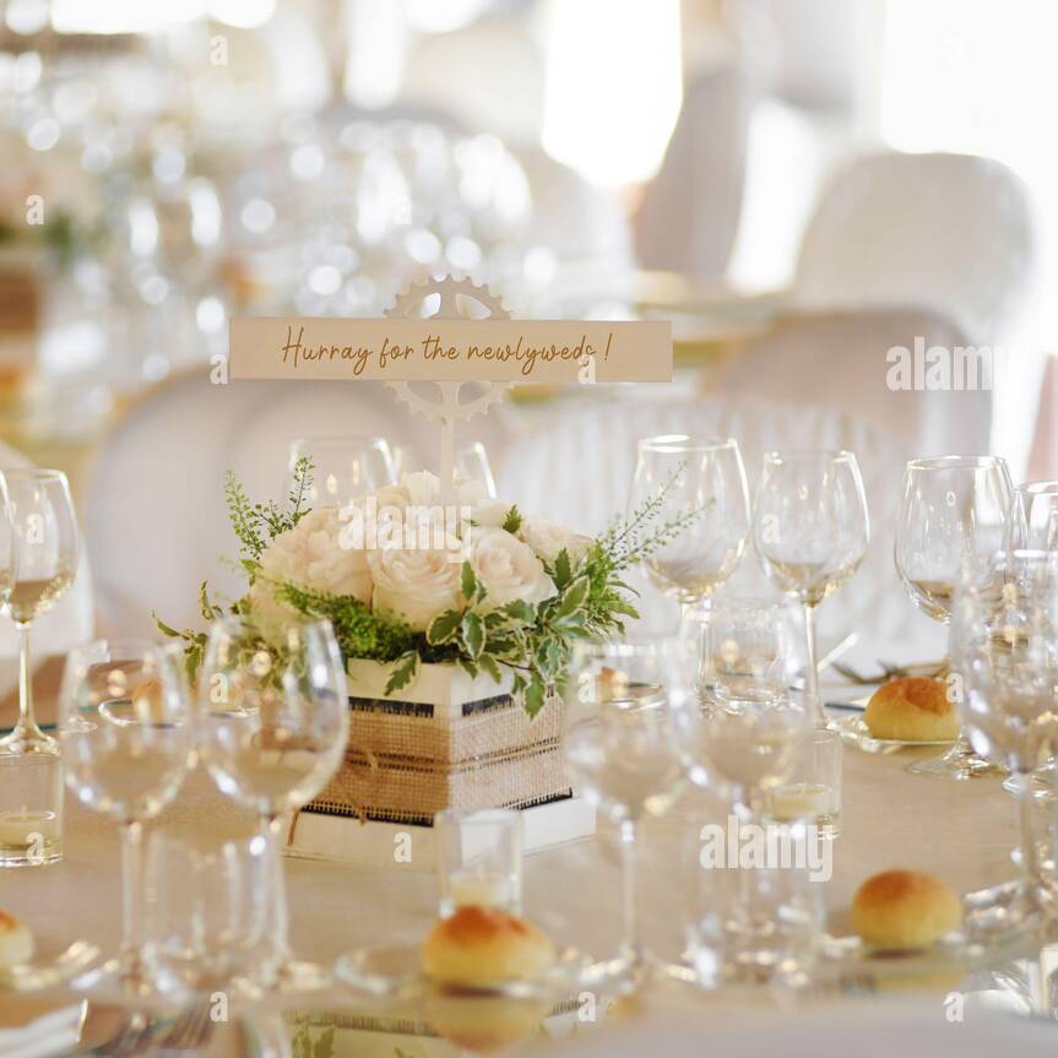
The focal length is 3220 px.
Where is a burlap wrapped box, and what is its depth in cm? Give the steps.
Position in the image: (440, 747)
Edge pixels: (345, 753), (558, 747)
Apparent span = √((558 − 345)² + (753 − 747)²) = 213 px
True span ≈ 12.9 cm
Depth = focal length × true span / apparent span = 3220 × 12.9 / 213 = 195.0 cm
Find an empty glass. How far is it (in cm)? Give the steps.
Position in the image: (812, 537)
Edge pixels: (812, 451), (814, 722)
Apparent span = √((814 − 812)² + (722 − 451)²) = 271 px
True span ≈ 18.5 cm
Depth = focal length × true span / apparent span = 3220 × 18.5 / 271 = 219.8 cm
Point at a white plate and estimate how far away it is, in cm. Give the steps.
Position in the image: (410, 977)
Edge pixels: (334, 971), (595, 983)
Apparent span = √((595 − 334)² + (983 − 971)²) = 261 px
True span ≈ 14.0 cm
Depth = focal length × true span / apparent span = 3220 × 14.0 / 261 = 172.7 cm
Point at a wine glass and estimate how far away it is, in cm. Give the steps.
Position in the image: (1020, 690)
Edge pixels: (1016, 927), (1024, 551)
Apparent span = √((1024 − 1016)² + (927 − 551)²) = 376 px
True span ≈ 21.4 cm
Depth = focal length × true span / apparent span = 3220 × 21.4 / 376 = 183.3 cm
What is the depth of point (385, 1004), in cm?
169.1
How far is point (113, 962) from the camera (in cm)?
174.2
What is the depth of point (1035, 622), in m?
1.833
